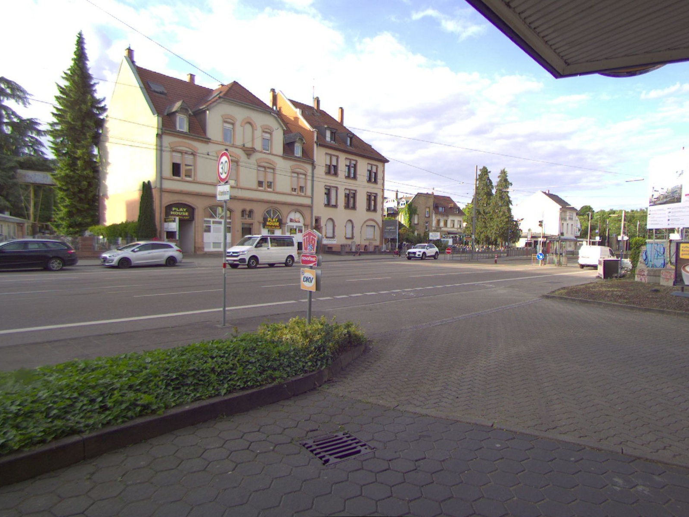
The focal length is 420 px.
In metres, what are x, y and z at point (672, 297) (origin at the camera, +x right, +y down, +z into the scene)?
(8.59, 0.98, 10.69)

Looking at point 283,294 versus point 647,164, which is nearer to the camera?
point 283,294

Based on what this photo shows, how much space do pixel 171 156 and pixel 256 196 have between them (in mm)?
8068

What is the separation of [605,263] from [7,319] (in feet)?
82.7

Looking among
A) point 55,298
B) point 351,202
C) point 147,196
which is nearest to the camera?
point 55,298

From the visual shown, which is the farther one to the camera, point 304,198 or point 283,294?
point 304,198

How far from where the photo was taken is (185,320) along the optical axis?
373 inches

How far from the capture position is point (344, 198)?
51859 mm

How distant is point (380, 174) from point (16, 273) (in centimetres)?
4104

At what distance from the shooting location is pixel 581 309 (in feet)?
33.9

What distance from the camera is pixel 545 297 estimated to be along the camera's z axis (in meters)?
13.0

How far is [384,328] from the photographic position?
842 centimetres

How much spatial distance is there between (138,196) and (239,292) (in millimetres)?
23270

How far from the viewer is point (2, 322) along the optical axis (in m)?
8.57

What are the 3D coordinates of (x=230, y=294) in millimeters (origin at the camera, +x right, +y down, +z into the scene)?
(-3452, 1034, 13037)

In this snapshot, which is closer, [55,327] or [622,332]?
[622,332]

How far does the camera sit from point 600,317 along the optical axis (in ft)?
29.9

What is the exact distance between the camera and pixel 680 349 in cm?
620

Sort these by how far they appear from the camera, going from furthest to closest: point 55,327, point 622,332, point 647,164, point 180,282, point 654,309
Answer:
point 647,164, point 180,282, point 654,309, point 55,327, point 622,332

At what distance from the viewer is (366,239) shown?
51.9 meters

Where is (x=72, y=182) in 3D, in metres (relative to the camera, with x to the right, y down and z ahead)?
(-25.18, -6.71, 40.66)

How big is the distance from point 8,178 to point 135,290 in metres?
63.7

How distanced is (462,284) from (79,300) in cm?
1349
